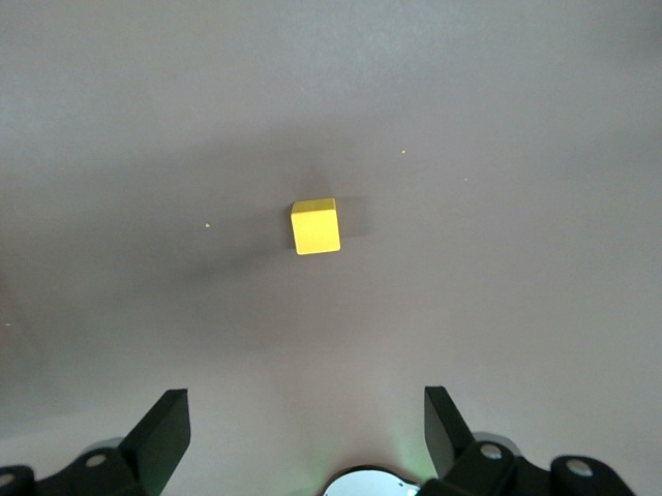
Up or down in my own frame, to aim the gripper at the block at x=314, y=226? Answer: The gripper should go up.
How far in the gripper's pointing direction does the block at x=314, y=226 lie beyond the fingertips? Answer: Close to 0.283 meters.
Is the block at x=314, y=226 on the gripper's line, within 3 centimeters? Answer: nope
